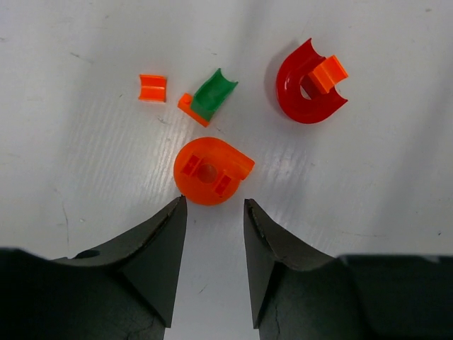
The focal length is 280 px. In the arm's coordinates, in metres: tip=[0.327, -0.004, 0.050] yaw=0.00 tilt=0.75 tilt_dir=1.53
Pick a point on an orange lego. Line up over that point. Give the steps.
Orange lego: pixel (209, 169)
Spot straight below the gripper: (215, 192)
Gap right in the image ≈ -0.004 m
Gap up in the image ≈ 0.014 m
Image right, in the arm's axes = (cos(yaw), sin(yaw)) = (cos(0.00), sin(0.00)) = (1.000, 0.000)
Image up, in the arm's axes = (-sin(yaw), cos(yaw)) = (0.000, 1.000)
Move = gap right * image right + gap up * image up = -0.004 * (1.000, 0.000) + 0.014 * (0.000, 1.000) = (-0.004, 0.014) m
Target = tip + move = (0.327, -0.004) + (-0.004, 0.014) = (0.323, 0.010) m
Length of the move = sqrt((-0.004)^2 + 0.014^2) = 0.015 m
Lined up to begin with (within 0.02 m)? 0.015 < 0.02, so yes
